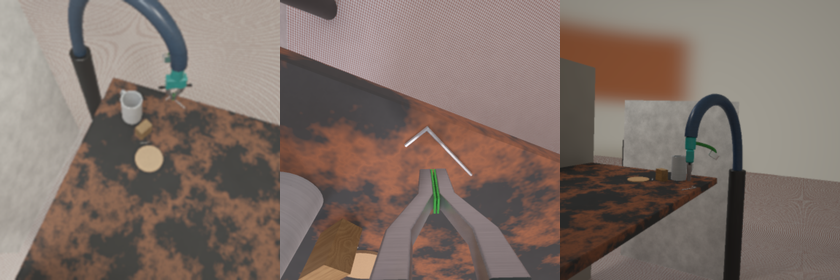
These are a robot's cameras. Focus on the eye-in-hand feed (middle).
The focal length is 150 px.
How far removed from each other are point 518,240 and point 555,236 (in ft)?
0.18

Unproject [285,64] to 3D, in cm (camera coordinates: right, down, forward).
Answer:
(-9.4, -5.3, 10.5)

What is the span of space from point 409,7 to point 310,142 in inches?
29.63

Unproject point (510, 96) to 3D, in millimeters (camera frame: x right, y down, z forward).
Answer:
(497, -238, 860)

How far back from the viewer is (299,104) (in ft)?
0.39

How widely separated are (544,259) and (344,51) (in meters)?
0.95

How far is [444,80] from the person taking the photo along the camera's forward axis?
0.79m

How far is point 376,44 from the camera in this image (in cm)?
69.7

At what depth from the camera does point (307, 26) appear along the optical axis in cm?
64.8

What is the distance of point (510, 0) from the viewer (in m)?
0.65

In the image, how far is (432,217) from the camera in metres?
0.20

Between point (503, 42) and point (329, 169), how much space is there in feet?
2.93

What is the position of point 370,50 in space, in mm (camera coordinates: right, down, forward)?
(-232, -413, 709)

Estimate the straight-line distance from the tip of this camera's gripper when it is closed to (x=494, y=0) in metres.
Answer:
0.86

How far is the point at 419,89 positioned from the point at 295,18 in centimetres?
59.9

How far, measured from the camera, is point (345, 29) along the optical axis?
663 mm

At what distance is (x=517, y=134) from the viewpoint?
986 millimetres

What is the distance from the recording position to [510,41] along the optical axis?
0.73 meters

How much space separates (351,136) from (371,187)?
65mm
